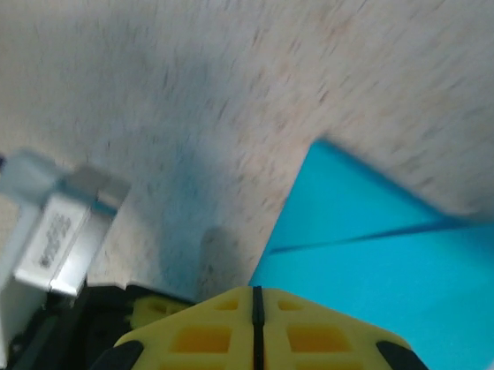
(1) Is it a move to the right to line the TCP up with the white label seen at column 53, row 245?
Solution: No
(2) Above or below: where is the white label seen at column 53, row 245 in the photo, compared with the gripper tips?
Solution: Above
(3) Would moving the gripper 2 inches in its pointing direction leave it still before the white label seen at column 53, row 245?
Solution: No
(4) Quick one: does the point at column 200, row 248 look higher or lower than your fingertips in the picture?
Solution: Higher
